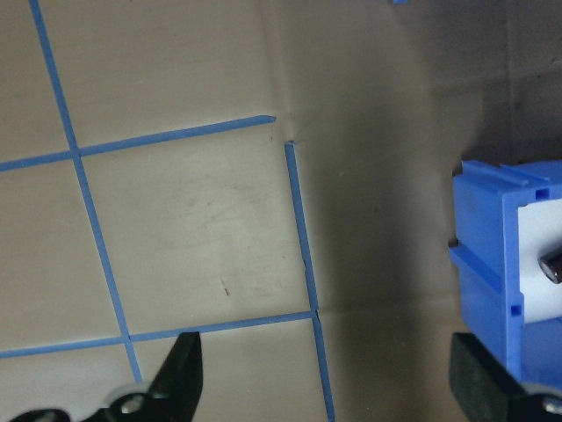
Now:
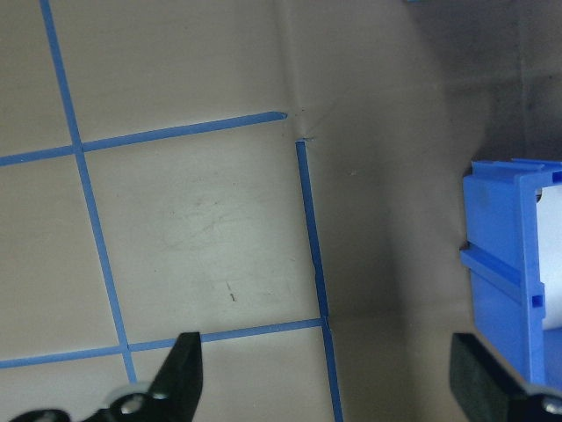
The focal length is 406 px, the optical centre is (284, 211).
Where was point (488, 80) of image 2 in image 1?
[475, 81]
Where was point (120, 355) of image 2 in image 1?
[122, 345]
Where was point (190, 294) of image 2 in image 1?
[186, 289]
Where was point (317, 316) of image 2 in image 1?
[307, 308]
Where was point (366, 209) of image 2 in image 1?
[354, 209]
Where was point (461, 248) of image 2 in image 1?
[450, 244]
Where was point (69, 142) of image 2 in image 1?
[67, 148]
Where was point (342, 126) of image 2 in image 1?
[329, 128]
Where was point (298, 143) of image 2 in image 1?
[286, 146]
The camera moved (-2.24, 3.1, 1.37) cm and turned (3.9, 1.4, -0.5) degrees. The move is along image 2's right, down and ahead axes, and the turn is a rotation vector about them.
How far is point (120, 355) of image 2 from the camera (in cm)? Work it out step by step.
In image 1: (122, 345)
Lens distortion: small
Corrected for the turn = (122, 345) rotated by (-3.9, -1.4, 0.5) degrees = (105, 376)
Disparity in y = 376 - 355 = 21 px
Pixels from centre = 376 - 211 = 165 px
Depth = (focal length * move down - pixels from centre * move ahead) / disparity = (406 * 3.1 - 165 * 1.37) / 21 = (1258.6 - 226.05) / 21 = 1032.55 / 21 = 49.2 cm
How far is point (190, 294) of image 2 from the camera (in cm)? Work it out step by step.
In image 1: (186, 289)
Lens distortion: small
Corrected for the turn = (186, 289) rotated by (-3.9, -1.4, 0.5) degrees = (173, 318)
Disparity in y = 318 - 294 = 24 px
Pixels from centre = 318 - 211 = 107 px
Depth = (focal length * move down - pixels from centre * move ahead) / disparity = (406 * 3.1 - 107 * 1.37) / 24 = (1258.6 - 146.59) / 24 = 1112.01 / 24 = 46.3 cm
